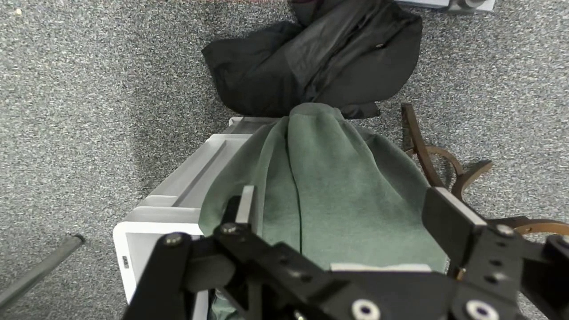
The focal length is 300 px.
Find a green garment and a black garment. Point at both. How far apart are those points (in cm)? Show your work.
Green garment: pixel (338, 181), depth: about 37.2 cm
Black garment: pixel (338, 62), depth: about 81.5 cm
Gap across the image: about 29.9 cm
Depth gap = 81.5 - 37.2 = 44.3 cm
Total distance = sqrt(gap across the image^2 + depth gap^2) = sqrt(29.9^2 + 44.3^2) = 53.4 cm
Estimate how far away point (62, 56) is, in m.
1.012
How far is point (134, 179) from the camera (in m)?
1.144
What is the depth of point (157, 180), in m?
1.142
